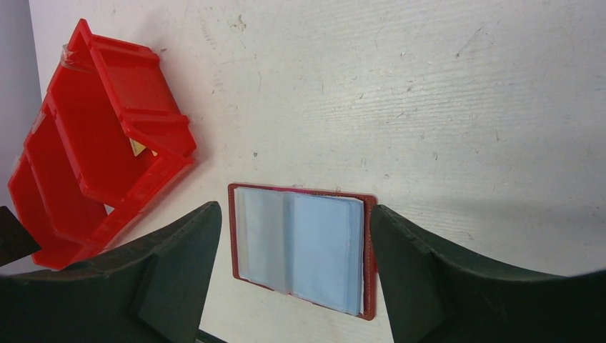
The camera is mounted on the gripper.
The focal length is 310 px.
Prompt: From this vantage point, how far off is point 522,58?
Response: 18 centimetres

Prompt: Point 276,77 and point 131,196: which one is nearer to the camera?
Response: Point 276,77

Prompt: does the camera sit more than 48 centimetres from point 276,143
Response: No

